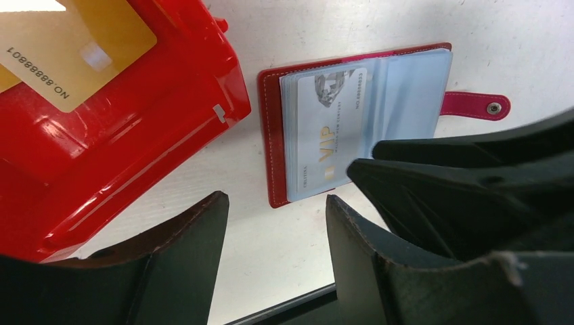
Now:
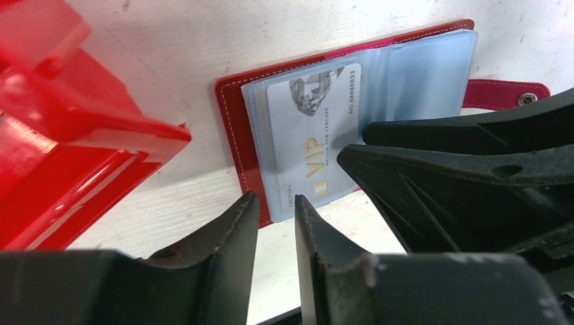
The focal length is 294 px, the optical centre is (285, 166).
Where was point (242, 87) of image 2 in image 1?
[280, 78]
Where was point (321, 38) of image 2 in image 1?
[342, 48]
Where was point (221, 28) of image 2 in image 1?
[271, 32]
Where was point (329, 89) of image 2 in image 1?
[343, 86]
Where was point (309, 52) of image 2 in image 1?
[332, 57]
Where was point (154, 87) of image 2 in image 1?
hidden
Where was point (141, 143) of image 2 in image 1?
[235, 97]
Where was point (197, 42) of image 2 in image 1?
[253, 41]
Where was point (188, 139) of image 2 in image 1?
[249, 110]
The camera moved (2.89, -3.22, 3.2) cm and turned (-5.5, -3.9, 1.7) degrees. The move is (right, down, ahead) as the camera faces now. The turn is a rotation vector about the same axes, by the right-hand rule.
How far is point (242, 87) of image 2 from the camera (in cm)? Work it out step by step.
Match in image 1: (280, 78)
Lens distortion: small
Corrected for the turn = (280, 78) rotated by (5.5, 3.9, -1.7) degrees = (297, 46)
Parallax in x = 297 - 242 = 55 px
Pixels from centre = 297 - 285 = 12 px
Depth = (focal length * move right - pixels from centre * move ahead) / parallax = (294 * 2.89 - 12 * 3.2) / 55 = (849.66 - 38.4) / 55 = 811.26 / 55 = 14.8 cm
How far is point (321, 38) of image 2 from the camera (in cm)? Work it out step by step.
Match in image 1: (342, 48)
Lens distortion: small
Corrected for the turn = (342, 48) rotated by (5.5, 3.9, -1.7) degrees = (362, 10)
Parallax in x = 362 - 321 = 41 px
Pixels from centre = 362 - 285 = 77 px
Depth = (focal length * move right - pixels from centre * move ahead) / parallax = (294 * 2.89 - 77 * 3.2) / 41 = (849.66 - 246.4) / 41 = 603.26 / 41 = 14.7 cm
